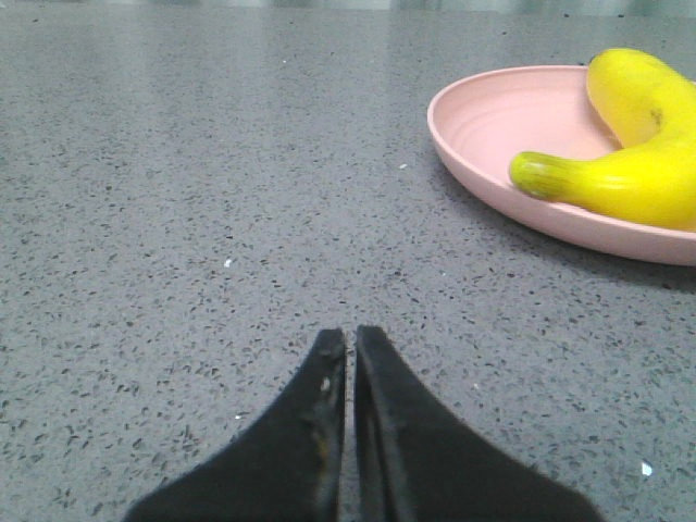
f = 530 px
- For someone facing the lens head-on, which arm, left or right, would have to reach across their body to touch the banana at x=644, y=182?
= right
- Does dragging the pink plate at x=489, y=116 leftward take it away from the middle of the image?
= no
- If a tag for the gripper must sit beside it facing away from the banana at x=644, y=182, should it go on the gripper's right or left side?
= left
